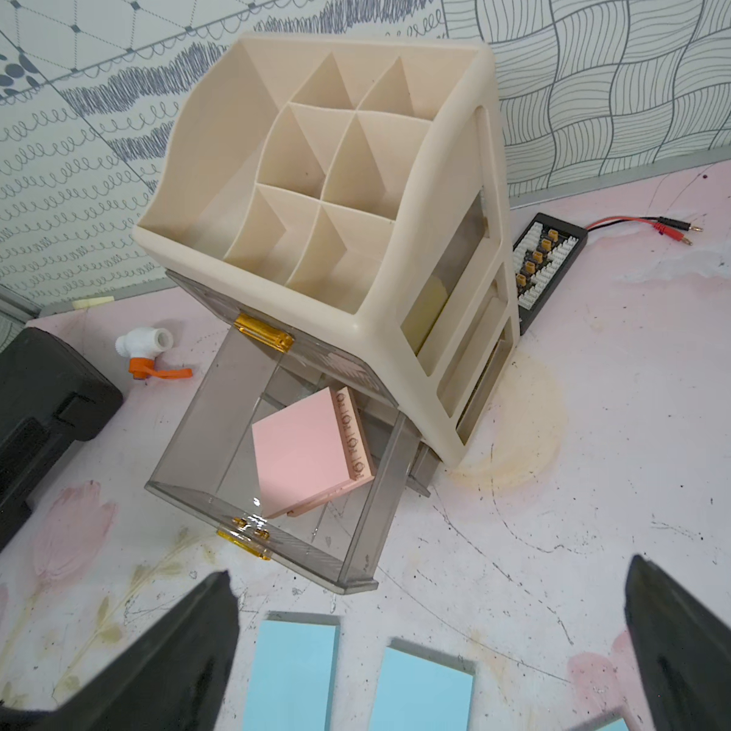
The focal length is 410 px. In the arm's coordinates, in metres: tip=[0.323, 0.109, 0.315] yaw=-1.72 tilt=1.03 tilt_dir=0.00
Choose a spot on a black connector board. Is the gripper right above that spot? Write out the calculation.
Black connector board: pixel (549, 245)
Spot straight below the gripper: (512, 619)
Gap right in the picture ≈ 0.080 m
Gap up in the picture ≈ 0.351 m
Picture right, in the arm's axes = (cos(yaw), sin(yaw)) = (cos(-1.72), sin(-1.72)) = (-0.149, -0.989)
Picture up, in the arm's axes = (-sin(yaw), cos(yaw)) = (0.989, -0.149)
Move = gap right × picture right + gap up × picture up = 0.080 × (-0.149, -0.989) + 0.351 × (0.989, -0.149) = (0.335, -0.131) m
Goal = tip + move = (0.323, 0.109) + (0.335, -0.131) = (0.658, -0.022) m
Length of the move = √(0.335² + (-0.131)²) = 0.360 m
Lined up (within 0.02 m)? 0.360 ≥ 0.02, so no
